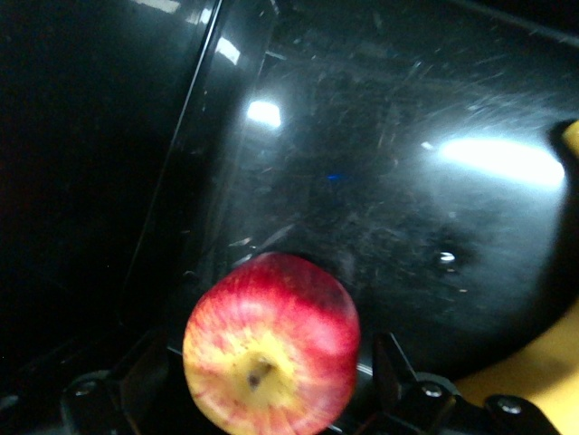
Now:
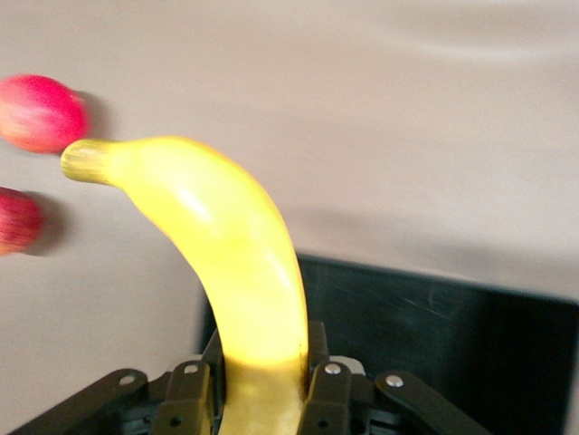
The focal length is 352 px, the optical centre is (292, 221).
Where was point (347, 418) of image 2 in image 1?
on the gripper
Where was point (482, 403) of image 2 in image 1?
out of view
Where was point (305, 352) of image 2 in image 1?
moved
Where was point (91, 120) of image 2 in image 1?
out of view
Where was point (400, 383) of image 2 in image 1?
on the gripper
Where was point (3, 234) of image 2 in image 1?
out of view
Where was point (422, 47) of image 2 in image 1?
out of view
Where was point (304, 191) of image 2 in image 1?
out of view
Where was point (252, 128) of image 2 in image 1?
out of view
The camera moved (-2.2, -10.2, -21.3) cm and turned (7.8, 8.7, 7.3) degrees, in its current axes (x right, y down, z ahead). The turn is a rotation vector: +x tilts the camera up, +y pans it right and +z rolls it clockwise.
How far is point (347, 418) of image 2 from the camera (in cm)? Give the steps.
In image 1: it moves with the camera, so can't triangulate
Depth ≈ 8.8 cm
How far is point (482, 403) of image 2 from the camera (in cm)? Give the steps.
In image 1: out of view, so can't triangulate
Depth ≈ 38.9 cm
